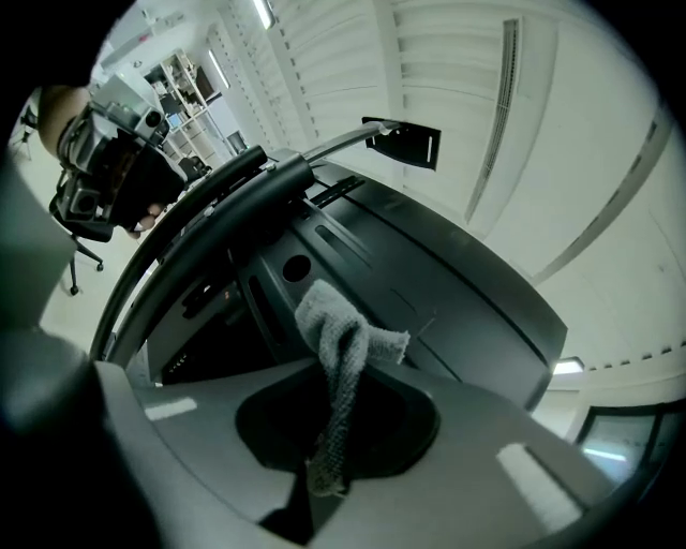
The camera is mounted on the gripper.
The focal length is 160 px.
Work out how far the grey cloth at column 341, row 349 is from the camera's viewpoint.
0.087 metres

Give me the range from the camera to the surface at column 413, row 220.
0.280 metres

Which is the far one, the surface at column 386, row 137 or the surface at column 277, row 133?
the surface at column 277, row 133

